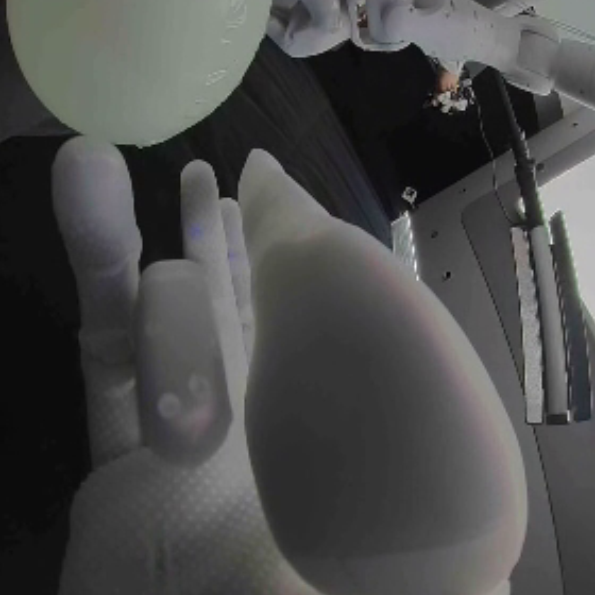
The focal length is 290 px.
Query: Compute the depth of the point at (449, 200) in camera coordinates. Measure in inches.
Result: 95.7 in
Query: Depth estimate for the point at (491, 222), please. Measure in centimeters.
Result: 189.8 cm
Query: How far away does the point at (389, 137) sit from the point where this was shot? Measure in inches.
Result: 100.1 in
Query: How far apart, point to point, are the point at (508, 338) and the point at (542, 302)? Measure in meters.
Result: 1.159 m
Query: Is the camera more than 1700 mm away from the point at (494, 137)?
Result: Yes
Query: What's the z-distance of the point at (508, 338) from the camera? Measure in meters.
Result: 1.359 m
